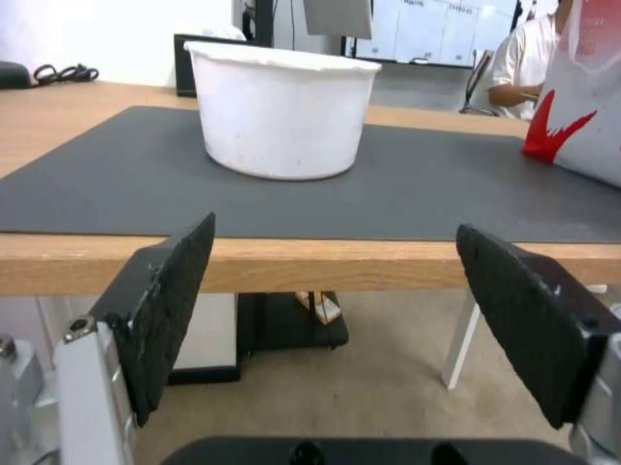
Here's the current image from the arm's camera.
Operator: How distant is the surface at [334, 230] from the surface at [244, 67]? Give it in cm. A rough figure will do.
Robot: 14 cm
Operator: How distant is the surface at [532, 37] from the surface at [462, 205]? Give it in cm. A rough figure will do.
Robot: 208 cm
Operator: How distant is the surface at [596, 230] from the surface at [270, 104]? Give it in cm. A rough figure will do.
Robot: 36 cm
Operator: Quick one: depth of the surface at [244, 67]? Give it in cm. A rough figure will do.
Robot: 29 cm
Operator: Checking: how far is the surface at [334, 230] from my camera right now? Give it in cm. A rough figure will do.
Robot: 28 cm
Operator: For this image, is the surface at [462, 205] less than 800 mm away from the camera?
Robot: yes
